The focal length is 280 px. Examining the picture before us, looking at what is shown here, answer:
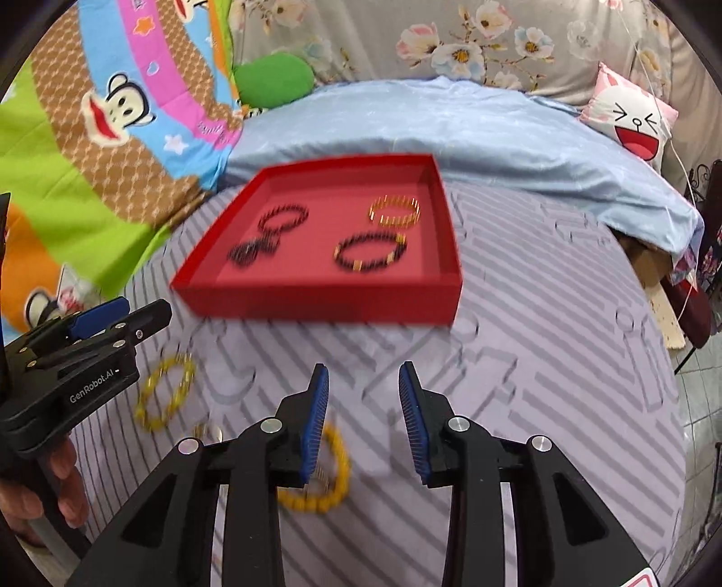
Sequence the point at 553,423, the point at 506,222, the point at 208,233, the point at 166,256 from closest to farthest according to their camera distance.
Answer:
the point at 553,423
the point at 208,233
the point at 506,222
the point at 166,256

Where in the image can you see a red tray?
(316, 303)

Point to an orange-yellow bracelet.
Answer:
[327,479]

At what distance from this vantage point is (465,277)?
23.9 centimetres

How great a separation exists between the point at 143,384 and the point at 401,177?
1.287 feet

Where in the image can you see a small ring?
(208, 434)

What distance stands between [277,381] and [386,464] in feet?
0.32

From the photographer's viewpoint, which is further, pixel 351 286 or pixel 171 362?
pixel 171 362

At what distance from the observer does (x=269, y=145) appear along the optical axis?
0.47m

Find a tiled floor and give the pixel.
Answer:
(700,407)

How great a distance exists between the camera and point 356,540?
120mm

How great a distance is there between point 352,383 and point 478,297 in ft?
0.41

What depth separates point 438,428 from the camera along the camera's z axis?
0.257 feet

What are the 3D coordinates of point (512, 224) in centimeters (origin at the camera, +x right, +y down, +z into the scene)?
(17.5, -9.3, 28.3)

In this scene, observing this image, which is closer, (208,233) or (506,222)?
(208,233)

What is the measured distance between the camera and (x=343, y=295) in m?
0.19

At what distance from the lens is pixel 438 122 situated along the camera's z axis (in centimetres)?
47.8

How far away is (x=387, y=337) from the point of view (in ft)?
0.68

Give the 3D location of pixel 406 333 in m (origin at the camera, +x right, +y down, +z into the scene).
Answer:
(0.033, 0.022, 0.209)

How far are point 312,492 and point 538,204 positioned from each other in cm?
40.7

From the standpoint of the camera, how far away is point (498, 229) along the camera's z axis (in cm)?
28.0

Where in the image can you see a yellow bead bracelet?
(165, 391)
